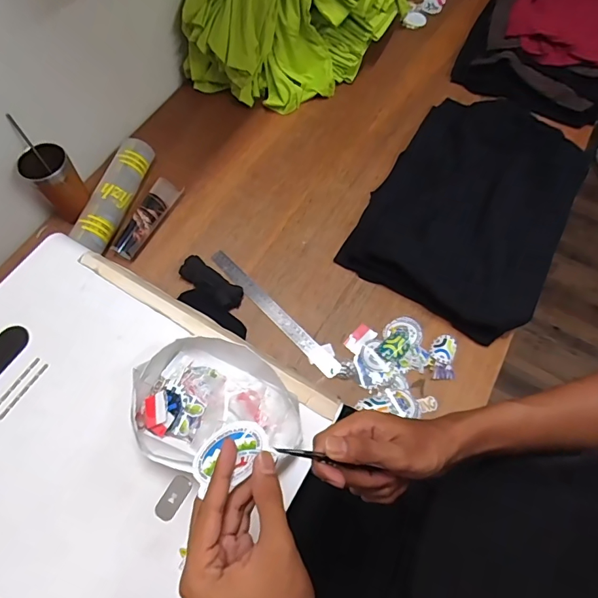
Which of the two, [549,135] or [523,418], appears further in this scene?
[549,135]

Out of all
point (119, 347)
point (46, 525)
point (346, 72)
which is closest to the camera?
point (46, 525)

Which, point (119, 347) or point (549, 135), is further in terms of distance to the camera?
point (549, 135)

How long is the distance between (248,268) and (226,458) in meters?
0.538

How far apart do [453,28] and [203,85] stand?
0.663m

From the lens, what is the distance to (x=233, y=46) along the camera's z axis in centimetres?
88.7

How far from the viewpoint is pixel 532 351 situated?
1583 millimetres

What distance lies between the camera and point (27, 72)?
0.894 metres

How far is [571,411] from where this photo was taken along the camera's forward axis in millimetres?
392

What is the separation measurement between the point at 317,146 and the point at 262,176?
143mm

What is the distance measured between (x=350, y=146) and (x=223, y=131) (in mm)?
292

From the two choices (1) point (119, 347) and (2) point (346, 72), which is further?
(2) point (346, 72)

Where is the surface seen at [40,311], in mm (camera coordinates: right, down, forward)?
(-358, 17, 596)

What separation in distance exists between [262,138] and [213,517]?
83.6cm

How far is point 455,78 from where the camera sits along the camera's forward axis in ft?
3.376

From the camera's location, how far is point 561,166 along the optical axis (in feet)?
2.957

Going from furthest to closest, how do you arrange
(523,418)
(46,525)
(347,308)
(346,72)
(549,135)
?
(346,72) > (549,135) > (347,308) > (46,525) > (523,418)

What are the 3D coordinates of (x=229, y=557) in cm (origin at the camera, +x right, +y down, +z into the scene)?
(-5.0, 18.9, 31.3)

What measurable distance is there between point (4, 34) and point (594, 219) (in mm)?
2060

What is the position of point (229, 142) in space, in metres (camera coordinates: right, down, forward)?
(-0.158, -0.354, 0.971)

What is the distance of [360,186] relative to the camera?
89.9 centimetres

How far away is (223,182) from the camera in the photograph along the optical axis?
91.5 centimetres

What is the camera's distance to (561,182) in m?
0.883
